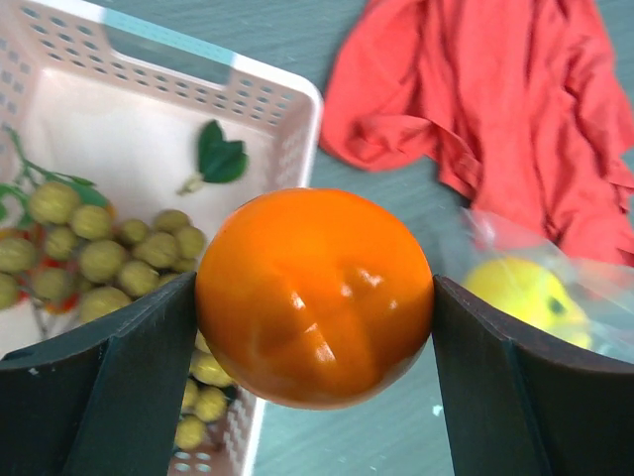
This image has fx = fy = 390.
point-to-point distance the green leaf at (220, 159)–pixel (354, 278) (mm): 239
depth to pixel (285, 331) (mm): 108
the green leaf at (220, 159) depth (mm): 319
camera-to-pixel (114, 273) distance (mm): 233
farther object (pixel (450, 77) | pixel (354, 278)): pixel (450, 77)
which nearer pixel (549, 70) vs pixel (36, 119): pixel (36, 119)
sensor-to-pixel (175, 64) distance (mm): 264
